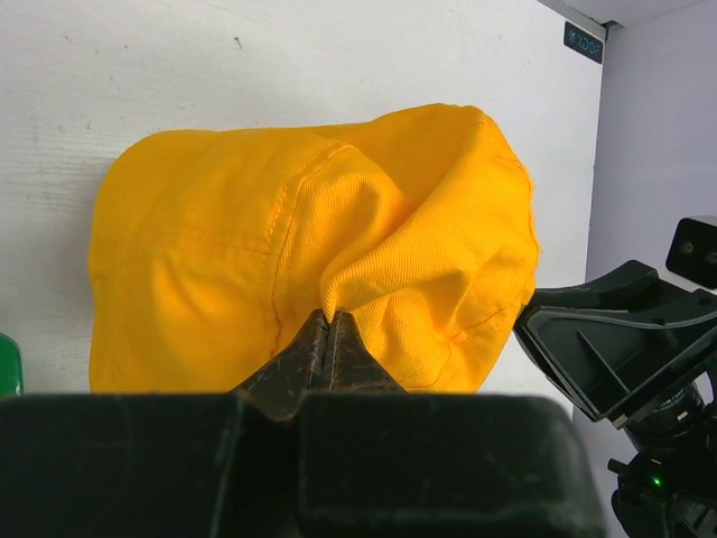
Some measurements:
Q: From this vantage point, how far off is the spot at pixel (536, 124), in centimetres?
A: approx. 61.0 cm
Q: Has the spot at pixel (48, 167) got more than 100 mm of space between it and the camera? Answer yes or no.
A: yes
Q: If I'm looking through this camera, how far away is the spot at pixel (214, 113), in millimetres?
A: approx. 366 mm
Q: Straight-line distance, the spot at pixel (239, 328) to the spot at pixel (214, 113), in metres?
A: approx. 0.267 m
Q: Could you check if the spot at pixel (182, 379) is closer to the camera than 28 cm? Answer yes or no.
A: yes
